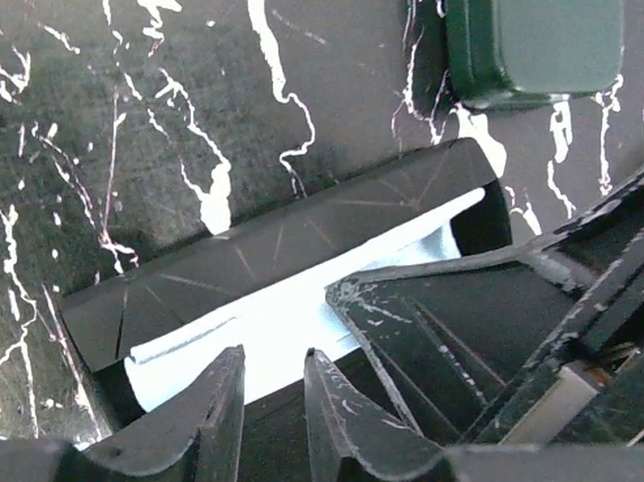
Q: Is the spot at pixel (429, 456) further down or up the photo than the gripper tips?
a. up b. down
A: b
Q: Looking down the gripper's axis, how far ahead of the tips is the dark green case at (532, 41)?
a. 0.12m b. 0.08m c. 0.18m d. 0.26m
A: a
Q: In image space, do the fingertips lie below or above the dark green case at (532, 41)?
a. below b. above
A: a
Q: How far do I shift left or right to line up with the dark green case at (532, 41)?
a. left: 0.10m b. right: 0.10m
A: b
